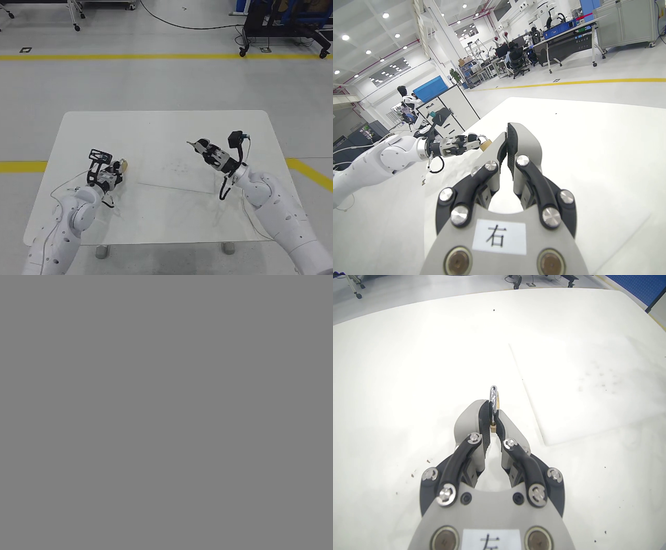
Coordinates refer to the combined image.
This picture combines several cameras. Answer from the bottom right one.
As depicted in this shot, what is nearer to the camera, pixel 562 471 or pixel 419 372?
pixel 562 471

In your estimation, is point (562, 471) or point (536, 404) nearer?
point (562, 471)

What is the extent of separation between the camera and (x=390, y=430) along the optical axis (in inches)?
6.48

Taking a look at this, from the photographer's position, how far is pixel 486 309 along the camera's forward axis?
0.27 m

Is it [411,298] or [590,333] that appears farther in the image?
[411,298]

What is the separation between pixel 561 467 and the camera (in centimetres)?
16.7

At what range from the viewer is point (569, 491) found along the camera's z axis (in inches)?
6.18

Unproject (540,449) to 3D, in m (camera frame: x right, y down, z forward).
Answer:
(0.065, 0.051, 0.173)

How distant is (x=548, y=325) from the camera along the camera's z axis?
0.878ft

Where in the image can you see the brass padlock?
(493, 397)

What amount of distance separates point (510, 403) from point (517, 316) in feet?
0.71

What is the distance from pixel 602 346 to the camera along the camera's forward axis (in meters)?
0.26

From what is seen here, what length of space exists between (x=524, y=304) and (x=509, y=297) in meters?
0.04

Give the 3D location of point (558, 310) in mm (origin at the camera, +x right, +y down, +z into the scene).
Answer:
(159, -256, 294)

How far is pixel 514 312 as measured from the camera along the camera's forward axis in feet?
0.90

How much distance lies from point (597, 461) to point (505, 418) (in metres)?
0.17

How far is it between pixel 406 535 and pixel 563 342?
1.304 feet

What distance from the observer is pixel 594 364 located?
0.24 metres
